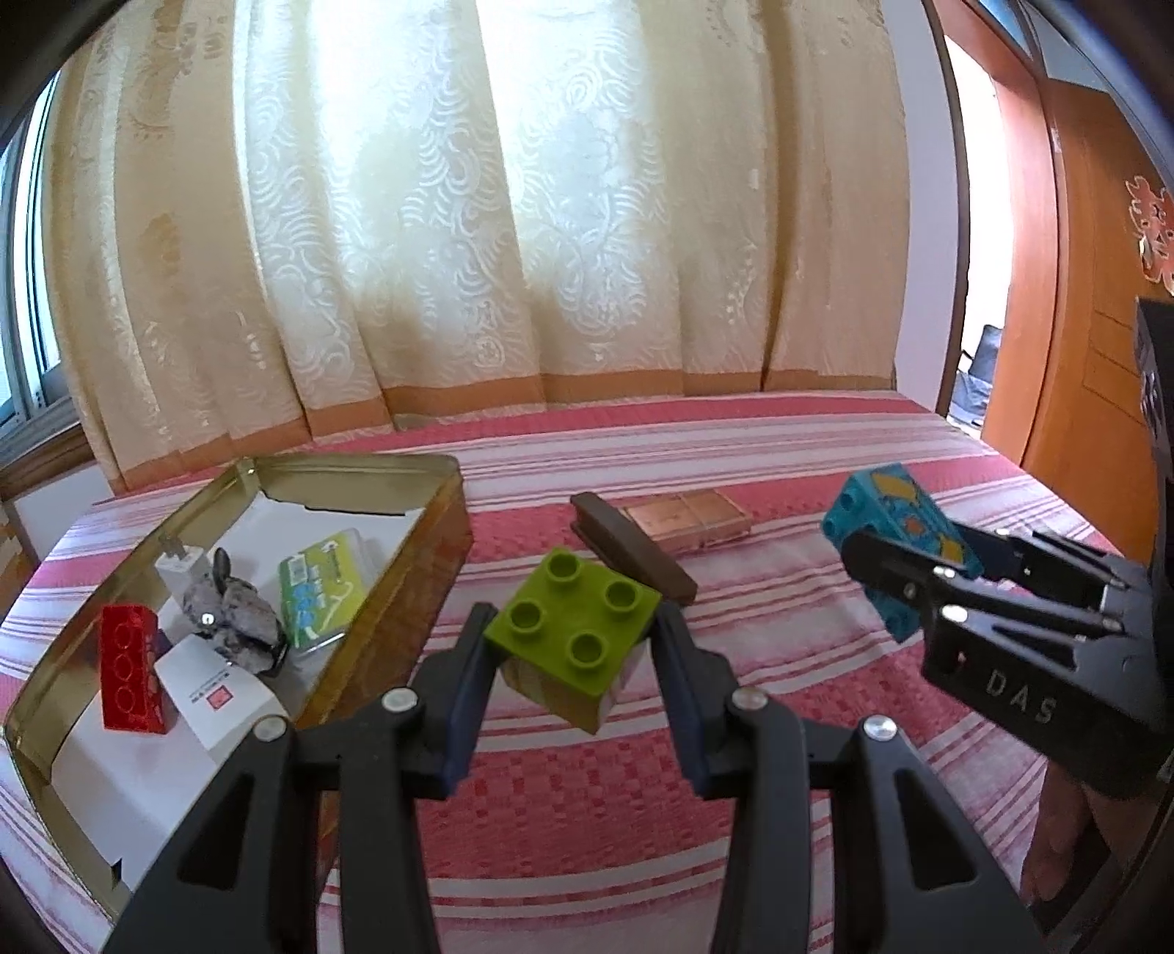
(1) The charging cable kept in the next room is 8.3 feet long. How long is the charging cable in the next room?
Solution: The charging cable is 8.3 feet long.
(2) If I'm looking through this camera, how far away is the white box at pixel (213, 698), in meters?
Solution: 0.125m
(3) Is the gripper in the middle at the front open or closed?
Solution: Closed on a block
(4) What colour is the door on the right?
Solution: The door is orange-brown.
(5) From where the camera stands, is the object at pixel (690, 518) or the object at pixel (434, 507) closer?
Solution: the object at pixel (434, 507)
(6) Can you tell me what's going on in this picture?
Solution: Two black grippers are holding colourful blocks above a red-and-white striped cloth, with an open box of small items on the left and patterned curtains behind.
